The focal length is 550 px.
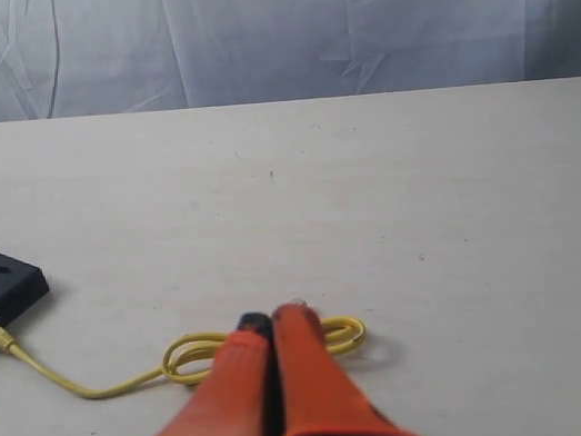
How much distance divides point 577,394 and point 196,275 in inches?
10.07

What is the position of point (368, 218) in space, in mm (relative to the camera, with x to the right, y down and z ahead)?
(64, 0, 452)

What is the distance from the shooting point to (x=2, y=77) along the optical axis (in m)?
0.824

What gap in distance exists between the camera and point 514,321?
0.348 meters

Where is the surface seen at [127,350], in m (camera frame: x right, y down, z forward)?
(-0.108, 0.088, 0.360)

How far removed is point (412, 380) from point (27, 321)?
270 mm

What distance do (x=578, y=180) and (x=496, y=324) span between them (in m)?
0.187

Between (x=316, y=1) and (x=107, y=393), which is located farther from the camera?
(x=316, y=1)

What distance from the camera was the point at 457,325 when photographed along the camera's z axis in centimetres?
35.0

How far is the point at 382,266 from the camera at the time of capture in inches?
15.83

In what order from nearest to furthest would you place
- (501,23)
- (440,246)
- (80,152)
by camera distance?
(440,246) < (80,152) < (501,23)

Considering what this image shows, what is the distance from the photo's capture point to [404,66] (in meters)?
0.750

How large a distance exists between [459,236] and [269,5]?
447 millimetres

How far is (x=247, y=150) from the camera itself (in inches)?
22.56

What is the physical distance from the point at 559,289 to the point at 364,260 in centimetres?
12.7

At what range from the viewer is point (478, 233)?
423 millimetres

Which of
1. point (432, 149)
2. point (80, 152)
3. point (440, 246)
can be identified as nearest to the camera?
point (440, 246)

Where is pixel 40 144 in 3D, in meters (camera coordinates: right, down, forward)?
(-0.298, -0.088, 0.643)

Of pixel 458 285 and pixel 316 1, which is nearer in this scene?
pixel 458 285

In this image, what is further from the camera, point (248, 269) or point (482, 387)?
point (248, 269)

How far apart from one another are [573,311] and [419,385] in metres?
0.113

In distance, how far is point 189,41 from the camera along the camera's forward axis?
760 mm

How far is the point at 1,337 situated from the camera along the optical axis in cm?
36.2
